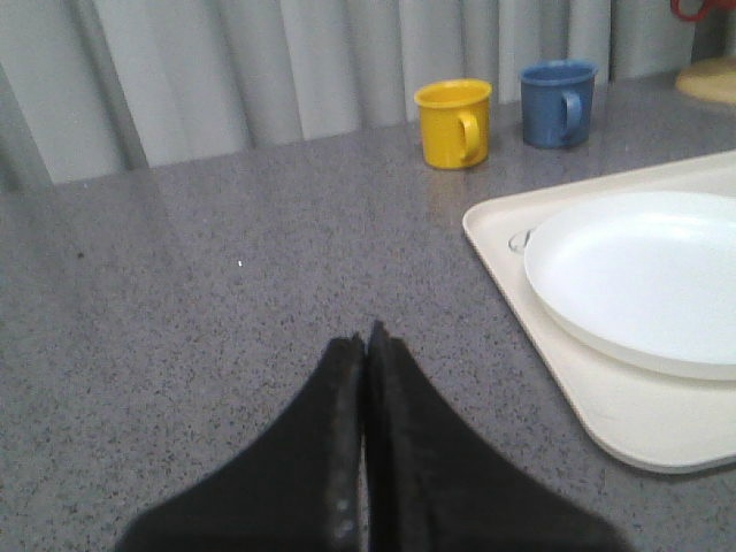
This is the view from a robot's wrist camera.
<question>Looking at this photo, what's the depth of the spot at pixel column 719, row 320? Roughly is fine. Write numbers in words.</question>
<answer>thirty-three centimetres</answer>
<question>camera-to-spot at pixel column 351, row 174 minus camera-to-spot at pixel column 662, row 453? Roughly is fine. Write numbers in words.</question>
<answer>thirty-five centimetres</answer>
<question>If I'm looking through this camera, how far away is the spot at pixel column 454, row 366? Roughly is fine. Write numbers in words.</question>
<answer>thirty-three centimetres</answer>
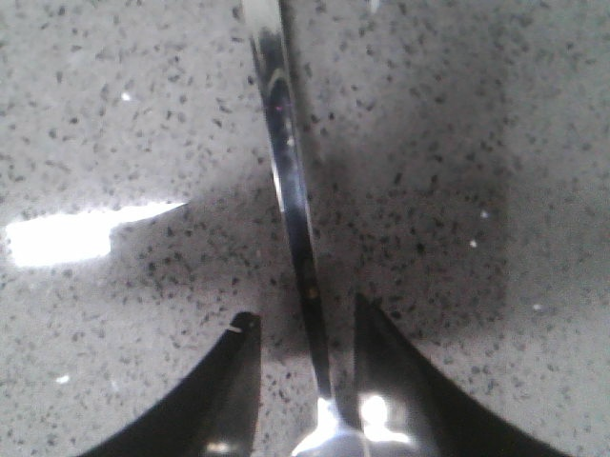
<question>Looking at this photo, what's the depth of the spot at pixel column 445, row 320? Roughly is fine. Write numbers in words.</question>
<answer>thirteen centimetres</answer>
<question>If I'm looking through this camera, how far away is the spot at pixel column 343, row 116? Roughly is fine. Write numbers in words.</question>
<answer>twelve centimetres</answer>
